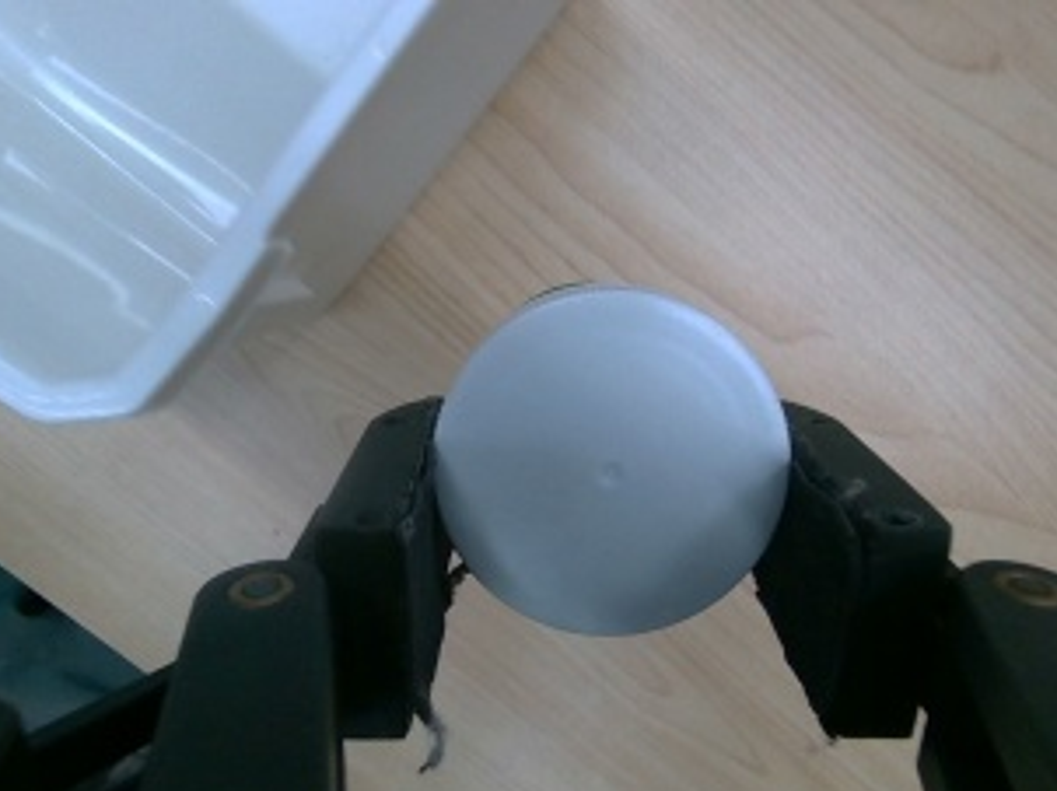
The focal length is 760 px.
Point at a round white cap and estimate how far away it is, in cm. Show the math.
Pixel: (614, 442)
Edges: (488, 341), (733, 586)
Span in the image = √((733 − 488)² + (586 − 341)²) = 346 px
True span ≈ 4.1 cm
Distance from the camera = focal length × true span / span in the image = 760 × 4.1 / 346 = 9.0 cm
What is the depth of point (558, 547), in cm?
8.9
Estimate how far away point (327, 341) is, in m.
0.257
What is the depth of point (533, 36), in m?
0.228
